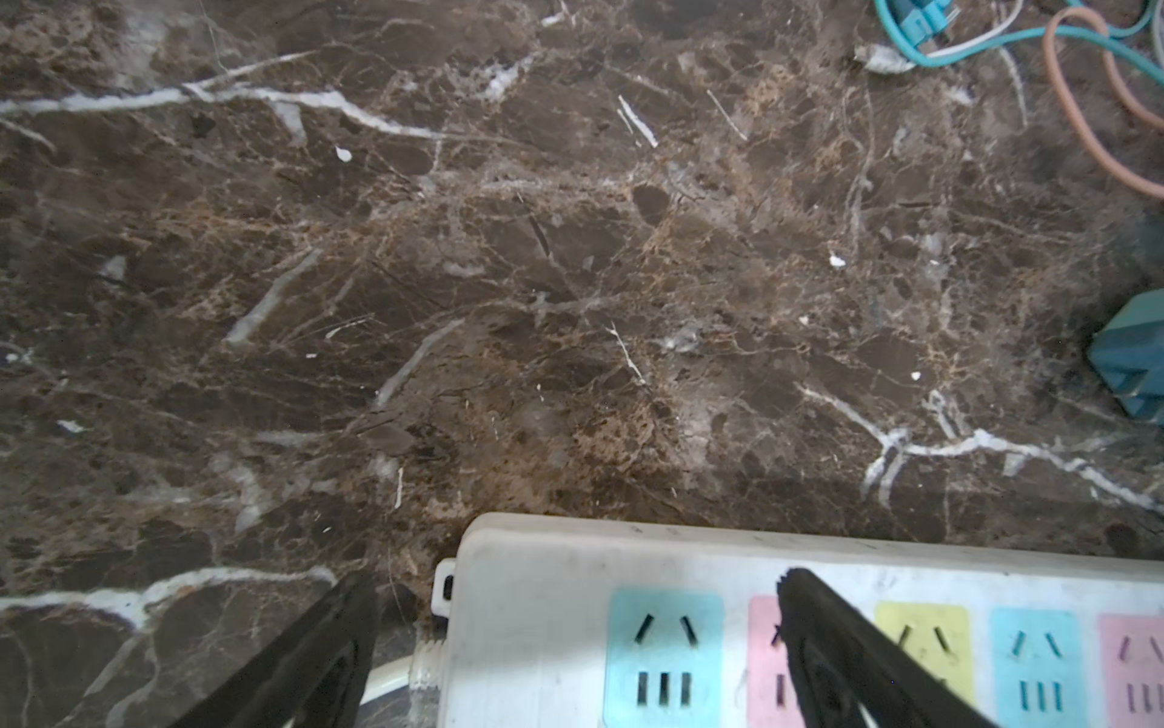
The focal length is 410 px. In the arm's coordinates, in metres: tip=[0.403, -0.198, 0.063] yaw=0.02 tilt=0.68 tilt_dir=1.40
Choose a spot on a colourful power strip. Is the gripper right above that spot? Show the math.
Colourful power strip: at (535, 630)
Where the gripper would land: (561, 574)
Error right in the image ≈ -0.007 m
Error up in the image ≈ -0.014 m
Image right, in the arm's axes = (cos(yaw), sin(yaw)) = (cos(0.02), sin(0.02)) = (1.000, 0.020)
Image up, in the arm's axes = (-sin(yaw), cos(yaw)) = (-0.020, 1.000)
Move = error right × image right + error up × image up = -0.007 × (1.000, 0.020) + (-0.014) × (-0.020, 1.000) = (-0.007, -0.014) m
Goal = tip + move = (0.403, -0.198) + (-0.007, -0.014) = (0.396, -0.212) m
Distance to move = √((-0.007)² + (-0.014)²) = 0.016 m
Lined up (within 0.02 m)? 0.016 < 0.02, so yes
